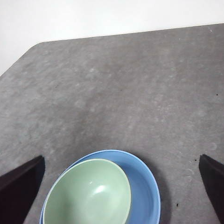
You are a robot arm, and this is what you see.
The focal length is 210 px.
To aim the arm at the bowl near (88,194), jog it 5.9 centimeters to the left and 19.2 centimeters down.
